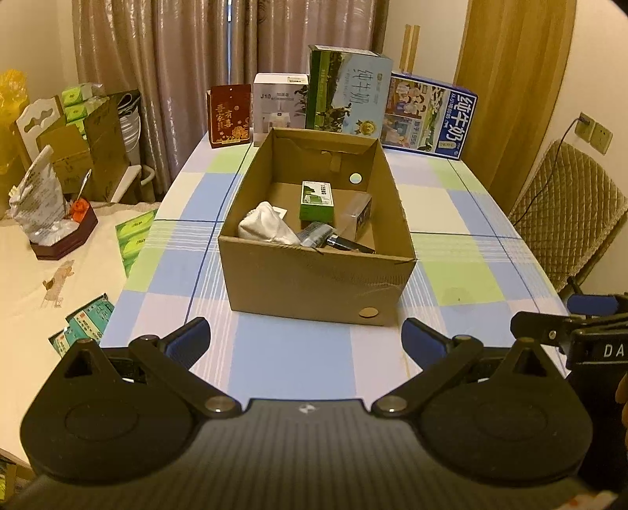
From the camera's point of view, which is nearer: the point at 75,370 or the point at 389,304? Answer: The point at 75,370
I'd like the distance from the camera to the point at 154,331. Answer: 34.4 centimeters
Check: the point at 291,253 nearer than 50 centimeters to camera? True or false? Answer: True
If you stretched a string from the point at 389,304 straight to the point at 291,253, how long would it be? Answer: 13.9 centimeters
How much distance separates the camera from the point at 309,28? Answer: 119.7 centimeters
